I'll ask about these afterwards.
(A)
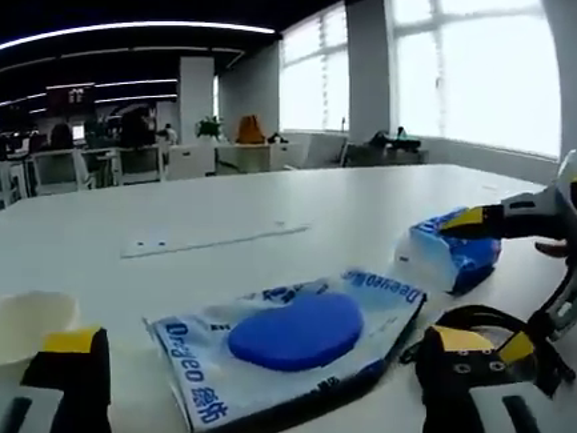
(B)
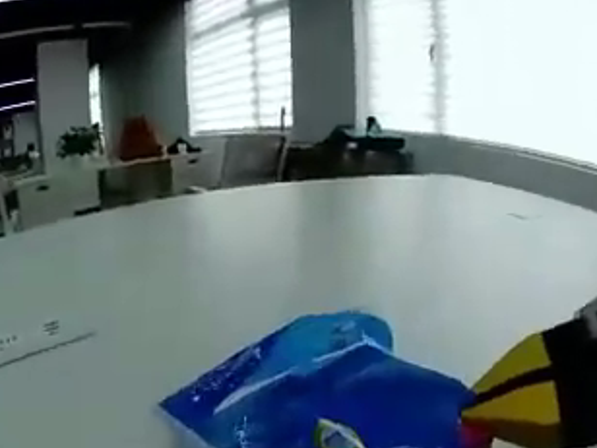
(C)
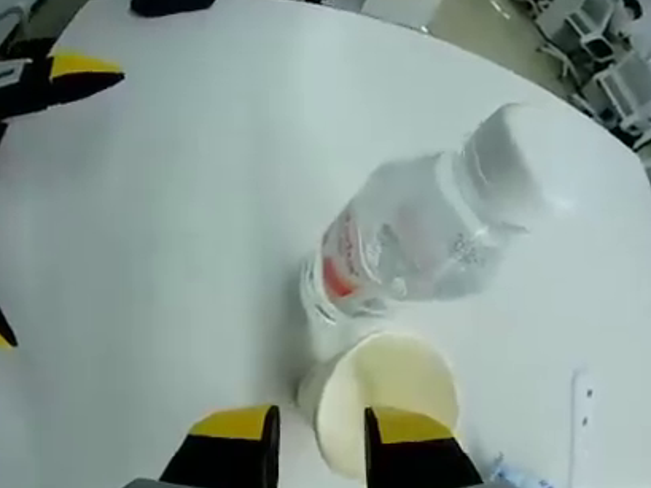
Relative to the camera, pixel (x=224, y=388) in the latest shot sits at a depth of 19 centimetres.
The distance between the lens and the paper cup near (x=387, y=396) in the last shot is 14 centimetres.
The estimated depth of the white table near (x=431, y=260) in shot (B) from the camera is 49 centimetres.
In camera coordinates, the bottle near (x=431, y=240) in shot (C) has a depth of 10 centimetres.
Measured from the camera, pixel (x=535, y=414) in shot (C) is 25 centimetres away.
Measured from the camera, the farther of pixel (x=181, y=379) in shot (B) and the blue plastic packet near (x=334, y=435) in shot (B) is pixel (x=181, y=379) in shot (B).
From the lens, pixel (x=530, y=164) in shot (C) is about 7 centimetres away.
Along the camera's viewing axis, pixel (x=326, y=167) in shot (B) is 248 centimetres out.
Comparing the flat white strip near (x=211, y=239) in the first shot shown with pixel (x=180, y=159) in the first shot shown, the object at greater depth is pixel (x=180, y=159) in the first shot shown.
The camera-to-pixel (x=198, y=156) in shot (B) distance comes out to 342 centimetres.
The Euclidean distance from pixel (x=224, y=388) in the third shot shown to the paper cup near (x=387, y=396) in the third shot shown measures 11 centimetres.
